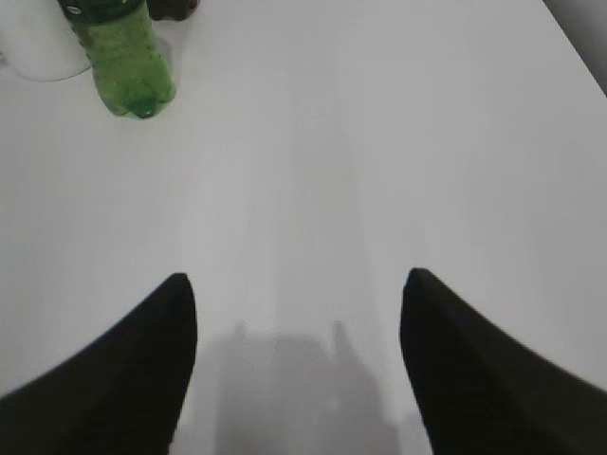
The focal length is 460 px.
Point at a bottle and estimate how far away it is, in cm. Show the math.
Location: (131, 76)
Edge pixels: (92, 64), (154, 37)
Size in pixels = sqrt((154 - 92)^2 + (64 - 37)^2) = 68 px
Actual size ≈ 5.0 cm
Distance = focal length * actual size / size in pixels = 460 * 5.0 / 68 = 33.8 cm
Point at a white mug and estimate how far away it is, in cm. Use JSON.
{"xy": [41, 47], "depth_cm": 39.9}
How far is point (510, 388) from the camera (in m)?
0.07
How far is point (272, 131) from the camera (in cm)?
38.8
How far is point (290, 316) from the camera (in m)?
0.30
